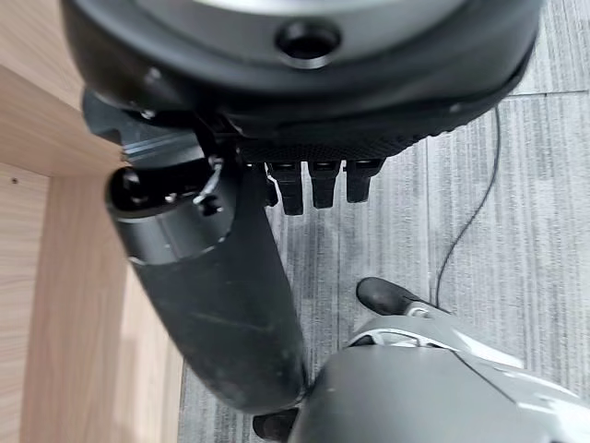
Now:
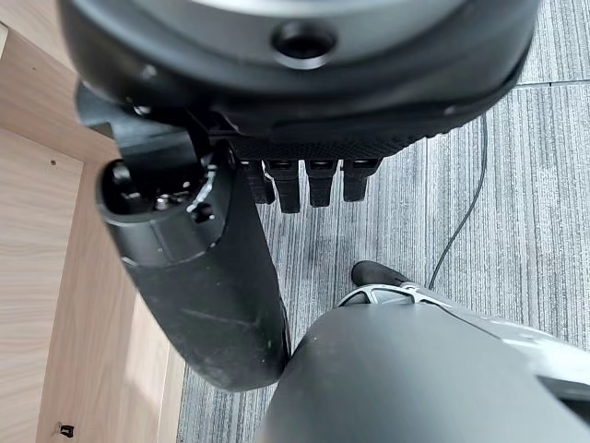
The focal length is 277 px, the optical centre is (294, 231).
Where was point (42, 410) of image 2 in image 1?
out of view
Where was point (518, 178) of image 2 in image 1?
[517, 190]
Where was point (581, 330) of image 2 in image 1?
[579, 339]
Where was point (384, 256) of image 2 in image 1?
[388, 271]
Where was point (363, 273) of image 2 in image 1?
[369, 291]
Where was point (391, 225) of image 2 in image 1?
[393, 240]
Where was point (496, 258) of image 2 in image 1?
[498, 272]
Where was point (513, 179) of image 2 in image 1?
[512, 191]
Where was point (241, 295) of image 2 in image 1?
on the gripper
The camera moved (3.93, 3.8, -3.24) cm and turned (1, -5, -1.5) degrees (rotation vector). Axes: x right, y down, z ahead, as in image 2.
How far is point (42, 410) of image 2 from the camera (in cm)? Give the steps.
Match in image 1: out of view, so can't triangulate
Estimated depth ≈ 45.4 cm
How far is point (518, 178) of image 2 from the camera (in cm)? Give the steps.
Match in image 1: (517, 190)
Lens distortion: small
With the camera's turn undone = (517, 190) rotated by (-1, 5, 1.5) degrees = (560, 198)
Parallax in x = 560 − 518 = 42 px
Pixels from centre = 560 − 294 = 266 px
Depth = (focal length × move right − pixels from centre × move ahead) ÷ parallax = (277 × 3.93 − 266 × (-3.24)) ÷ 42 = (1088.61 − (-861.84)) ÷ 42 = 1950.45 ÷ 42 = 46.4 cm
